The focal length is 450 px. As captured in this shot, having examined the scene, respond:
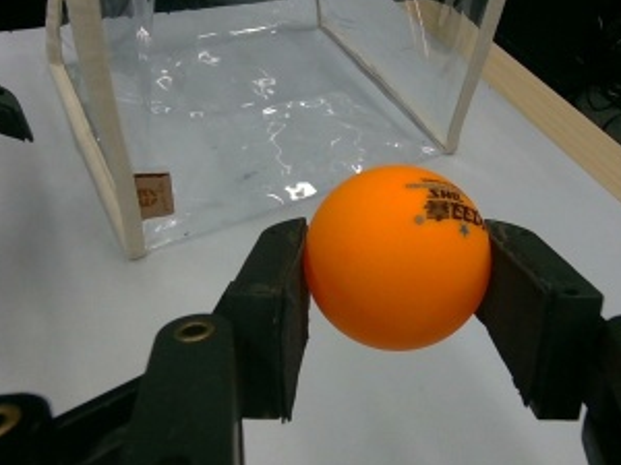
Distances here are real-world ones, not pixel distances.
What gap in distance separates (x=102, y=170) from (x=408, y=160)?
0.22m

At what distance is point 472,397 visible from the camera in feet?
0.78

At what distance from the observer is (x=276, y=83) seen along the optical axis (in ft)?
1.28

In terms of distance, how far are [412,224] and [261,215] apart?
23.9cm

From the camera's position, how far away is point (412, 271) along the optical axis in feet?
0.22

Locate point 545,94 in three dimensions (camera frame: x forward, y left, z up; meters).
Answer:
(0.460, -0.254, 0.150)

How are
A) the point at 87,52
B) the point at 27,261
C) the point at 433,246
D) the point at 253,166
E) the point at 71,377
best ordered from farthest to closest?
the point at 253,166 → the point at 27,261 → the point at 71,377 → the point at 87,52 → the point at 433,246

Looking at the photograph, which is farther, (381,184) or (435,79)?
(435,79)

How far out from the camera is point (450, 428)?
8.98 inches

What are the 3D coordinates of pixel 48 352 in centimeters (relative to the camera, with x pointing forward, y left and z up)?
(24.0, 13.1, -6.0)

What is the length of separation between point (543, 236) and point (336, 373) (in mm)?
184

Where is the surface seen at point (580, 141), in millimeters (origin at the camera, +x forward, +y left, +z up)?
(413, -264, 89)

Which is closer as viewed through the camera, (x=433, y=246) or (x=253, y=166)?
(x=433, y=246)

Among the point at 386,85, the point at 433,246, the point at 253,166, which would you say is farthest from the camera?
the point at 386,85

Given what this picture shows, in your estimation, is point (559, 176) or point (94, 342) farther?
point (559, 176)

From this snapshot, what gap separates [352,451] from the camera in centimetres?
21.9

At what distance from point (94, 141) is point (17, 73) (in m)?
0.11

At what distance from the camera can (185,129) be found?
34.7cm

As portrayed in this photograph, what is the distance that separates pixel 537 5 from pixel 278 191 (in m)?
1.48

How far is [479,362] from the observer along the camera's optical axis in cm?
25.0

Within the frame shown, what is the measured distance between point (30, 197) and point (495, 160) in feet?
1.09

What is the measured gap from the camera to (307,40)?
438 mm

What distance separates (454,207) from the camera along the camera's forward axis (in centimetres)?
7.2
